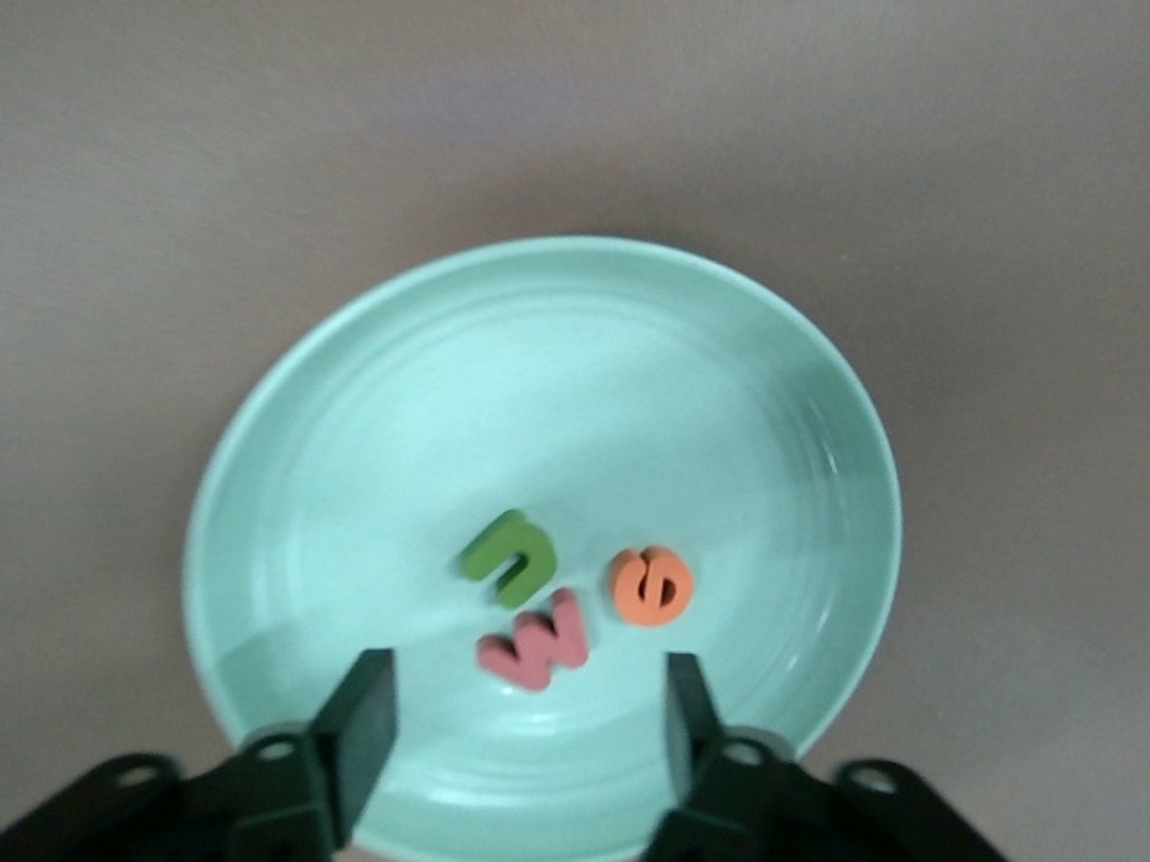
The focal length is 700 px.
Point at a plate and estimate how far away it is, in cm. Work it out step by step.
Pixel: (539, 397)
Edges: (185, 549), (899, 549)
Apparent span = 899 - 185 = 714 px
Physical span: about 19.4 cm
Distance = focal length * physical span / apparent span = 700 * 19.4 / 714 = 19.0 cm
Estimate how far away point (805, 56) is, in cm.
18.6
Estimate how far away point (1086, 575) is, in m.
0.260
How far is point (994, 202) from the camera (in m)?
0.208
